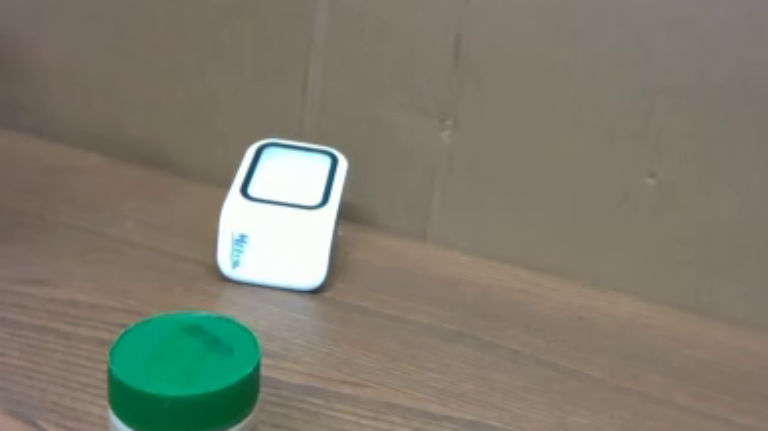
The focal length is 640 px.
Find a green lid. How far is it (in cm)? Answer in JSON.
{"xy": [183, 374], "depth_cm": 26.7}
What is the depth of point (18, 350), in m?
0.40
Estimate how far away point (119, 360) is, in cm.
26.9
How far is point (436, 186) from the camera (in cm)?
64.1
